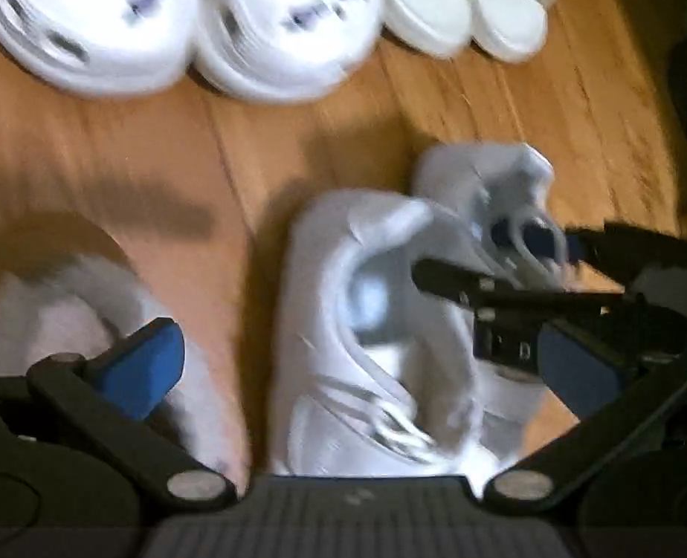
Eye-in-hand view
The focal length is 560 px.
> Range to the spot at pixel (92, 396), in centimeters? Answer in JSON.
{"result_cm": 8.5}
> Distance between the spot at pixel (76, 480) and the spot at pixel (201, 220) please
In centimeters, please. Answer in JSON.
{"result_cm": 20.7}
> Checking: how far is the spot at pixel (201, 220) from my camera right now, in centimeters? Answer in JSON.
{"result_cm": 25.9}
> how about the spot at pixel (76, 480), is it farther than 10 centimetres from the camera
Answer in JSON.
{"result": false}
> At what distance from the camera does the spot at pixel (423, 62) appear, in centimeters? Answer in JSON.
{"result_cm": 35.1}
